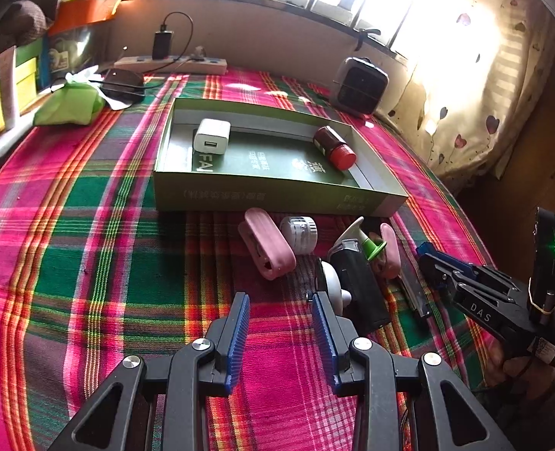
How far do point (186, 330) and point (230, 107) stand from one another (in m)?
0.24

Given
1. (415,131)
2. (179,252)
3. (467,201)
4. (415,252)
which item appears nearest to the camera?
(179,252)

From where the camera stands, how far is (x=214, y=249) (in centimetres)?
15.8

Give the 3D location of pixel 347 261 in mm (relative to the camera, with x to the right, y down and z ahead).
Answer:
(47, 24, 154)

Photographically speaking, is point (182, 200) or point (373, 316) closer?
point (373, 316)

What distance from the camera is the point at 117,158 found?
0.18m

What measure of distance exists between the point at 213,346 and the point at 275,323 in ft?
0.22

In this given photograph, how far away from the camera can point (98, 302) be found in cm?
10.6

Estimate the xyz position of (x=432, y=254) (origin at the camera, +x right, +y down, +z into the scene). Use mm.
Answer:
(157, 28, 201)

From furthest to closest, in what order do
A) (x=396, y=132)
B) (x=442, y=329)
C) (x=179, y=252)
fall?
1. (x=396, y=132)
2. (x=442, y=329)
3. (x=179, y=252)

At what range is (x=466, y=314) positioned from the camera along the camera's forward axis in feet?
0.43

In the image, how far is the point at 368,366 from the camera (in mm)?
62

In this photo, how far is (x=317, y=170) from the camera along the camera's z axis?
0.26 meters

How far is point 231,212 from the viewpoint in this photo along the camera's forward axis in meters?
0.18

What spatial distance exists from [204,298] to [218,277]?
17 mm

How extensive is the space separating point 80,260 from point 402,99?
2.759 ft

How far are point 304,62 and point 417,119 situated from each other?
0.40 meters

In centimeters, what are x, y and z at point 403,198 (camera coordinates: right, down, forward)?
(13.4, -3.0, 22.6)

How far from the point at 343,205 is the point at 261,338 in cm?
13.7

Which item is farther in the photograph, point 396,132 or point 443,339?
point 396,132

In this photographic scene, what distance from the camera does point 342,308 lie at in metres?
0.13

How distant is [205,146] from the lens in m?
0.21
